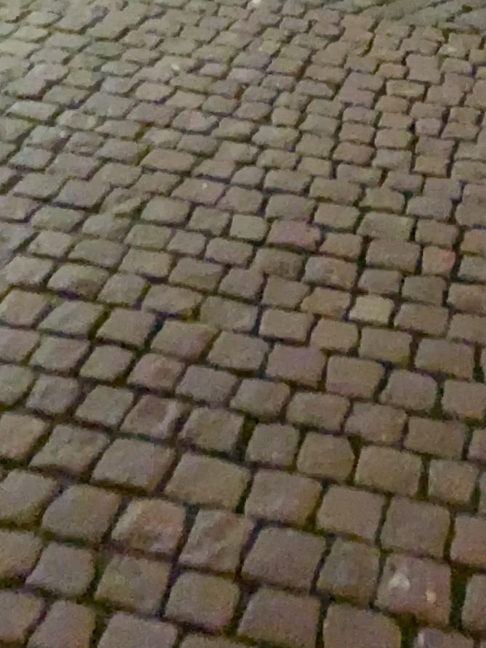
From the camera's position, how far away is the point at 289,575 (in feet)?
5.41

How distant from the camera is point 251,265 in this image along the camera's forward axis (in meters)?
2.33

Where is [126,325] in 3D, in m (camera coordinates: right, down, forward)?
(-0.21, 0.00, 2.14)

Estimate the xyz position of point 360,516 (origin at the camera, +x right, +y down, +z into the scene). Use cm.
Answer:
(18, 29, 175)

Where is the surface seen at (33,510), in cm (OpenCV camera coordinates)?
(-31, 27, 175)

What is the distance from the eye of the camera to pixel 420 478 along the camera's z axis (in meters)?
1.83

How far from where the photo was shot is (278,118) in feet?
9.59

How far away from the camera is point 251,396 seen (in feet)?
6.54

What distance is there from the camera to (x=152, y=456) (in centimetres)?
186

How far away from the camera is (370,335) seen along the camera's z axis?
2.14 m

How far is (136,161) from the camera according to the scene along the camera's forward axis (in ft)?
8.78

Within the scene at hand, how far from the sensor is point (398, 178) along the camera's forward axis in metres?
2.68
